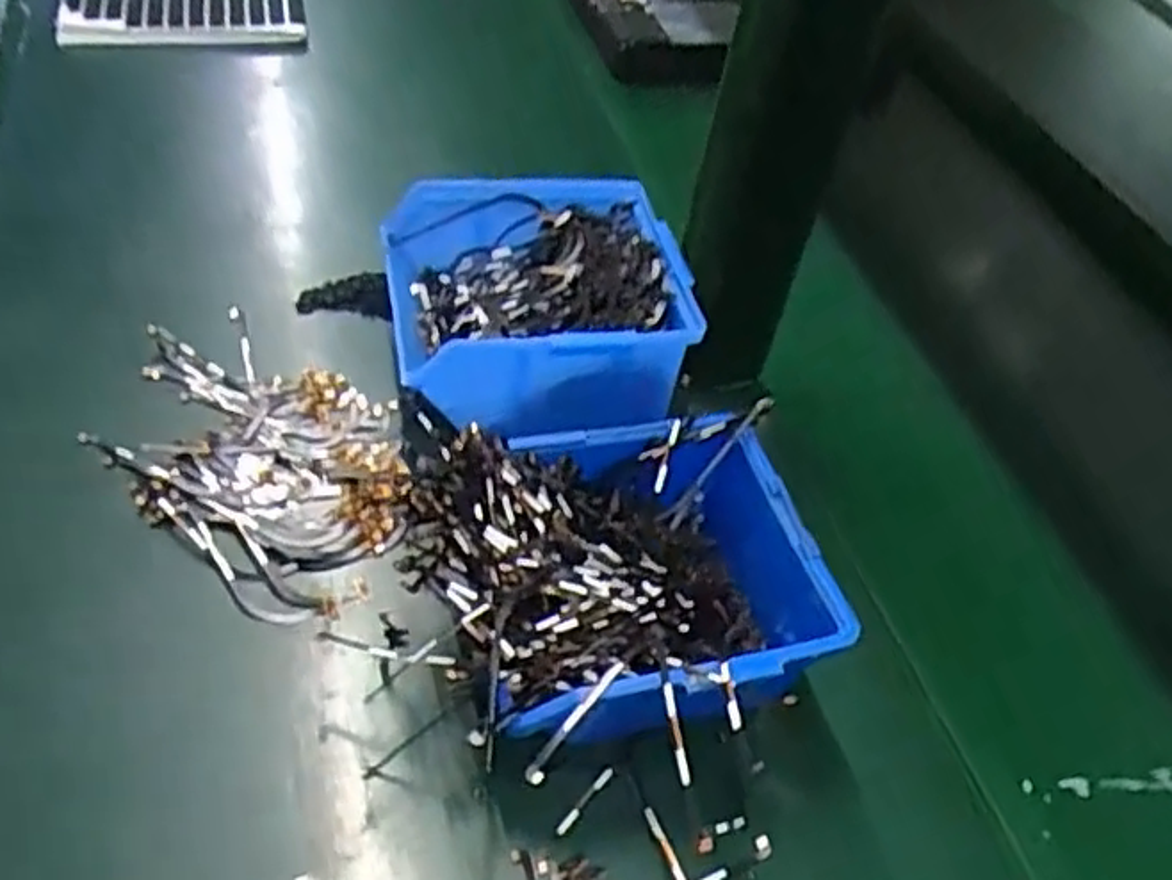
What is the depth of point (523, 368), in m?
0.461
